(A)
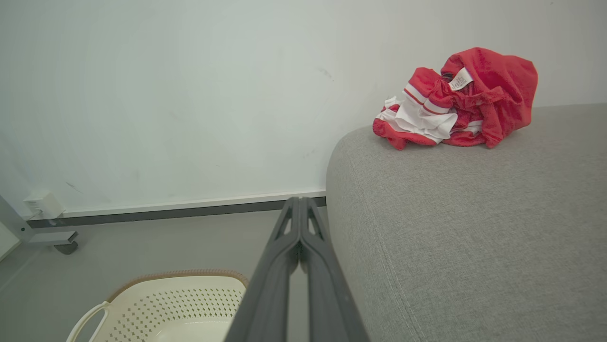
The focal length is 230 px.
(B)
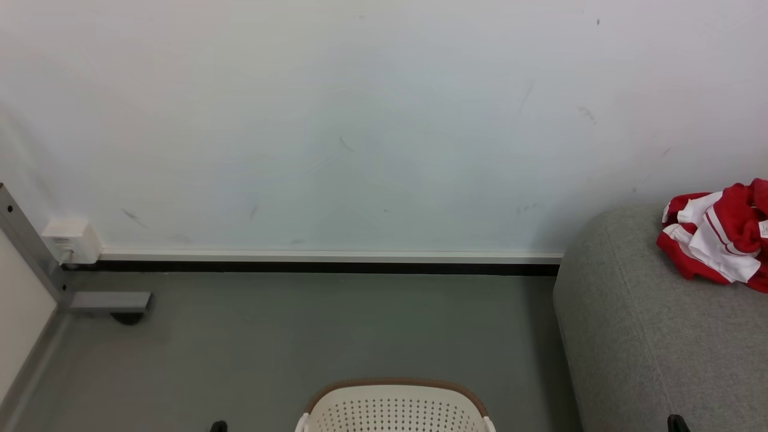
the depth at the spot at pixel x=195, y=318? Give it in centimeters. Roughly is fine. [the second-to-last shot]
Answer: Approx. 53 centimeters.
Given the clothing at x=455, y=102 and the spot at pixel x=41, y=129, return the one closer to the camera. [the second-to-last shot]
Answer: The clothing at x=455, y=102.
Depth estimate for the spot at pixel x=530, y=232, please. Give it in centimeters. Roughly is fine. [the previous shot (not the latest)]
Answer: Approx. 22 centimeters.
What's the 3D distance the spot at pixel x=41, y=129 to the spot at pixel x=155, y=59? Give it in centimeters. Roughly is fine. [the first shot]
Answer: Approx. 46 centimeters.
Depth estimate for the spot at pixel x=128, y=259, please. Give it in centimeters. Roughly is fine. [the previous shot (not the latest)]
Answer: Approx. 72 centimeters.
